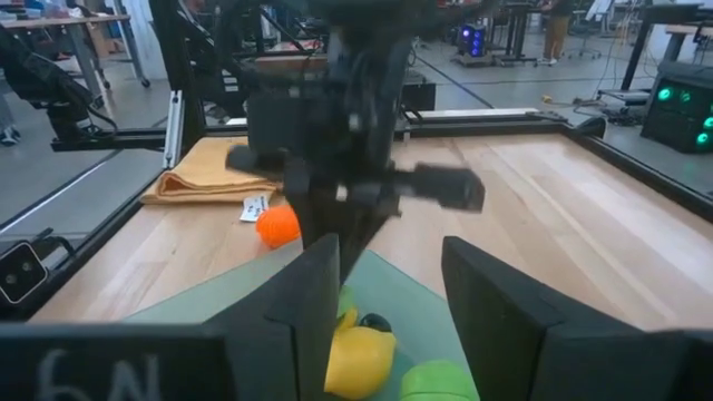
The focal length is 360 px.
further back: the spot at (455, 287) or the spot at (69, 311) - the spot at (69, 311)
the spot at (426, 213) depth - 18 inches
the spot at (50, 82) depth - 25 inches
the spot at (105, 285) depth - 14 inches
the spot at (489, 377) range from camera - 3 inches
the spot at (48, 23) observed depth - 121 inches
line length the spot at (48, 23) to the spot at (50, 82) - 137 inches
